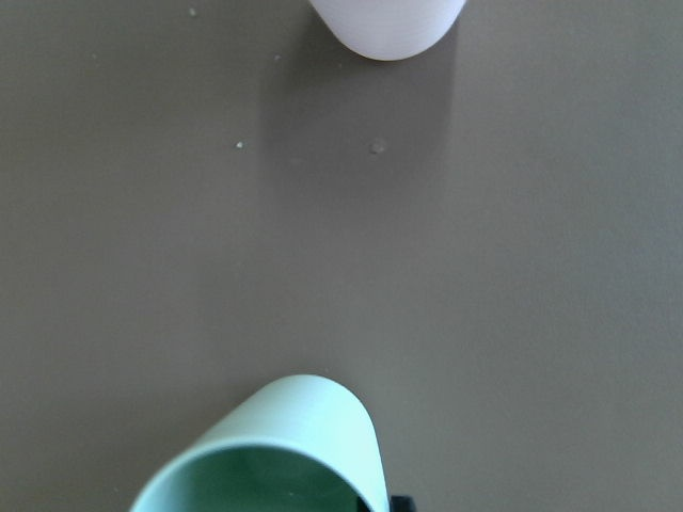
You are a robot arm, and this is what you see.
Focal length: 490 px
What distance is there between the surface at 1,157 and the surface at 208,262?
Answer:
about 11.1 cm
the depth at the surface at 205,303?
Answer:
about 21.5 cm
Estimate depth: the surface at 1,157.
Answer:
about 22.6 cm
Could you tell me how far apart the surface at 105,298 and the surface at 205,303 really are?
Answer:
about 4.7 cm
What depth does the camera see the surface at 239,454 at?
Answer:
about 21.0 cm
